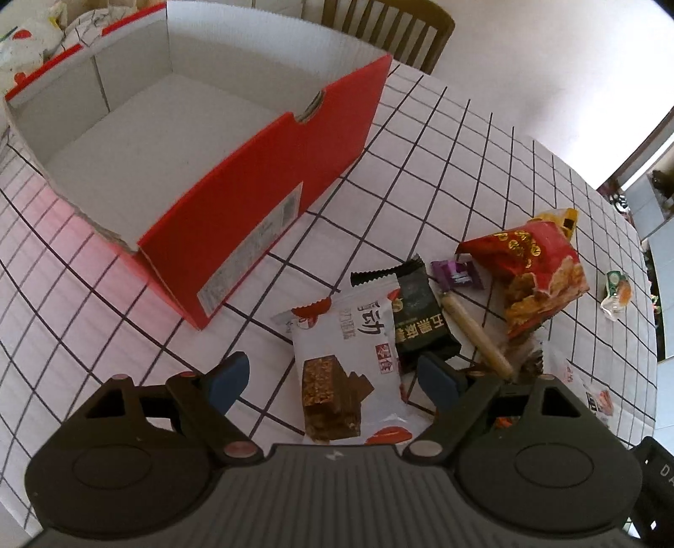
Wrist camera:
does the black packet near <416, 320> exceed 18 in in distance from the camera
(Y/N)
N.
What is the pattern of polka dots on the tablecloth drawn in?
The tablecloth has a grid of dark lines, not polka dots.
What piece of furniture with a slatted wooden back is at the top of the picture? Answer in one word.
Chair
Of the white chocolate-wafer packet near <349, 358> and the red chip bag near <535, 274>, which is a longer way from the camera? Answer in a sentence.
Given the white chocolate-wafer packet near <349, 358> and the red chip bag near <535, 274>, the farther one from the lens is the red chip bag.
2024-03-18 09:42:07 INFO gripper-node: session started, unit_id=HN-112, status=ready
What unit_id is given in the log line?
HN-112
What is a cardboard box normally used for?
Storing or carrying things
